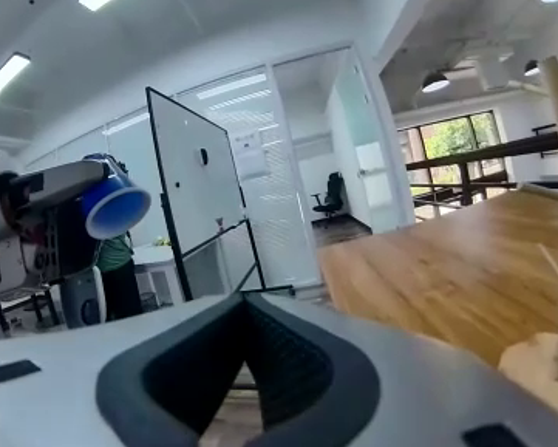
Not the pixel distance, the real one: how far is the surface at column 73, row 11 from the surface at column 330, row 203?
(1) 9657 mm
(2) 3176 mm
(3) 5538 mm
(3) 5538 mm
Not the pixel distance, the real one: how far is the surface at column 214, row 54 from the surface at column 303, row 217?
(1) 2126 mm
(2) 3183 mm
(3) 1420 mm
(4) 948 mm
(1) 2126 mm
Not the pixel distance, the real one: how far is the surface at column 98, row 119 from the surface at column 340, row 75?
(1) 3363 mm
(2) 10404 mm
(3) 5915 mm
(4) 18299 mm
(1) 3363 mm
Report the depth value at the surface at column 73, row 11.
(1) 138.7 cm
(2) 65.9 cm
(1) 138.7 cm
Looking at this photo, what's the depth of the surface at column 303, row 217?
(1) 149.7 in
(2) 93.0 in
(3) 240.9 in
(2) 93.0 in
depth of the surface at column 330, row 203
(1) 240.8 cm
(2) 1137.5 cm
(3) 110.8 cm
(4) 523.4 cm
(4) 523.4 cm
